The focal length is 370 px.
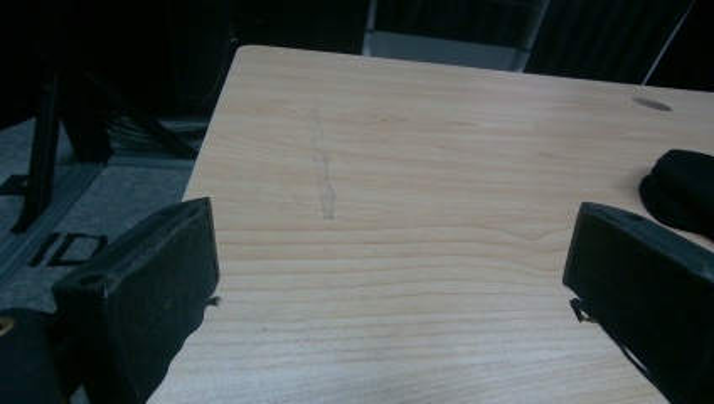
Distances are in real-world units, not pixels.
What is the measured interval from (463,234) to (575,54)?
1528mm

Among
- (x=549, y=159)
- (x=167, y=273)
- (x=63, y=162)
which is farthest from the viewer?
(x=63, y=162)

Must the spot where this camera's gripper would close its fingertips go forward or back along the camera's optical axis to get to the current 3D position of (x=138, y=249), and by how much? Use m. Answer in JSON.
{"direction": "back", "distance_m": 0.051}

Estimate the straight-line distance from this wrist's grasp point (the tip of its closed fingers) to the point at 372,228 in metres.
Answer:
0.095

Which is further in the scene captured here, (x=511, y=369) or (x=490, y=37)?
(x=490, y=37)

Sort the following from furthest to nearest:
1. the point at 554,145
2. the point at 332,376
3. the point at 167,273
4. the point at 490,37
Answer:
the point at 490,37 → the point at 554,145 → the point at 332,376 → the point at 167,273

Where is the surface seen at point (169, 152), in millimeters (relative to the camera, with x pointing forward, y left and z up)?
(1305, 674, 180)

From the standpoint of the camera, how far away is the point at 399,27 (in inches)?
53.05

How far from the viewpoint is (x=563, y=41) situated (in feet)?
4.471

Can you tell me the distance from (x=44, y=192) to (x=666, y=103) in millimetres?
1413

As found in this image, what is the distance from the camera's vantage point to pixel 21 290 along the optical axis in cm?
80.3

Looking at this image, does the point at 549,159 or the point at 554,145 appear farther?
the point at 554,145

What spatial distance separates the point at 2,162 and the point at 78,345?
1.517m

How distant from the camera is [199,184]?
0.219m

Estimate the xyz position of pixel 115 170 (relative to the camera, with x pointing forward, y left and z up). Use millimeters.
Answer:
(1186, 790, 103)

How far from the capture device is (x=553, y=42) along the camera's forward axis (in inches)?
53.69

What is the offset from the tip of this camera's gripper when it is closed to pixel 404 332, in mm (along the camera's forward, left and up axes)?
(42, -11, -48)

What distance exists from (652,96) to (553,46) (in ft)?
3.207

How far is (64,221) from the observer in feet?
3.229

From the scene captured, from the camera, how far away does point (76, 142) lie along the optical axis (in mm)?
1146

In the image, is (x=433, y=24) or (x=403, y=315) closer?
(x=403, y=315)

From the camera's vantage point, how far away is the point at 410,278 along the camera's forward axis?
7.10 inches

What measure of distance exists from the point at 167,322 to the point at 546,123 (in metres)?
0.405

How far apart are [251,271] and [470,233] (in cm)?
12.6

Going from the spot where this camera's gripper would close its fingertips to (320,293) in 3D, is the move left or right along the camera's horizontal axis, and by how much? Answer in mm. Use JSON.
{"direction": "left", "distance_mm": 26}

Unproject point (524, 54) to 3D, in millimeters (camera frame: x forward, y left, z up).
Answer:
(1397, -643, 569)

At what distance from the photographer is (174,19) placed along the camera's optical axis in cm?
117.0
